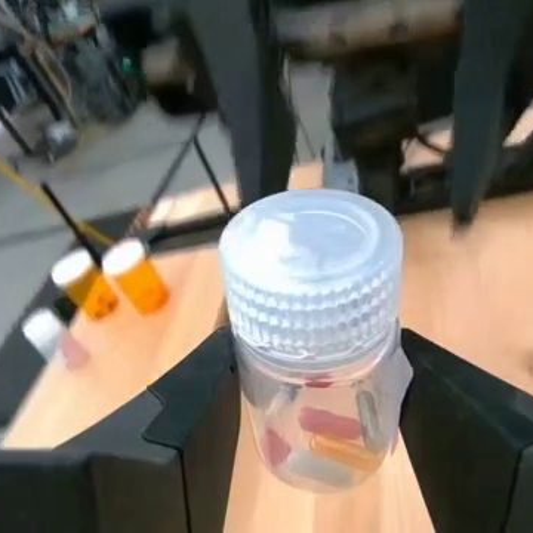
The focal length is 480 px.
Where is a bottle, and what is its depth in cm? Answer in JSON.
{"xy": [313, 242], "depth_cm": 7.7}
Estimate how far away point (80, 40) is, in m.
4.215
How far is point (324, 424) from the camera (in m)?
0.088
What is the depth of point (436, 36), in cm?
15.9
